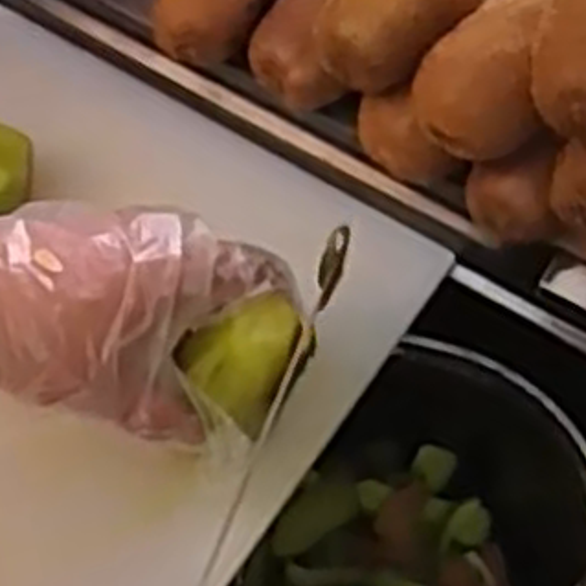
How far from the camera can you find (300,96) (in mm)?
524

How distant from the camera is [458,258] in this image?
55.8 cm

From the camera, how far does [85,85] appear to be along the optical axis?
1.956 ft

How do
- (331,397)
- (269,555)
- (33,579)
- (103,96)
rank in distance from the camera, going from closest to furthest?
(33,579), (331,397), (103,96), (269,555)

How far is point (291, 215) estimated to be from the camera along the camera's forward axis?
0.566 metres

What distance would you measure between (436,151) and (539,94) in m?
0.072

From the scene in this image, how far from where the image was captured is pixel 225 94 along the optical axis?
0.571m

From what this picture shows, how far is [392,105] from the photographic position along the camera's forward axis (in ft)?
1.622

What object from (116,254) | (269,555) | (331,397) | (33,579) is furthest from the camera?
(269,555)

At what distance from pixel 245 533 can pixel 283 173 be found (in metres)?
0.178

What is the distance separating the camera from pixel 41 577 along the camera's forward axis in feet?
1.547

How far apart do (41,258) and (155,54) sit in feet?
0.645

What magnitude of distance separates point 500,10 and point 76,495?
0.805 ft

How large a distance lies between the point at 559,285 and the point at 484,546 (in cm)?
20.0

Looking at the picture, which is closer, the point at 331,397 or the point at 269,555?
the point at 331,397

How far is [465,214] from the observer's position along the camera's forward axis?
20.84 inches

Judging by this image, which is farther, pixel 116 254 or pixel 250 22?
pixel 250 22

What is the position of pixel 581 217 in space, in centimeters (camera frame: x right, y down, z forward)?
(11.1, -2.9, 47.4)

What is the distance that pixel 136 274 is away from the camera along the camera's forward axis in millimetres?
413

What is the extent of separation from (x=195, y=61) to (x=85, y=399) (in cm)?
18.3

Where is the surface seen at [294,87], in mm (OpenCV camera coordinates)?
(1, -85, 516)

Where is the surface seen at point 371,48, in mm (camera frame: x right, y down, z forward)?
(30, -94, 476)
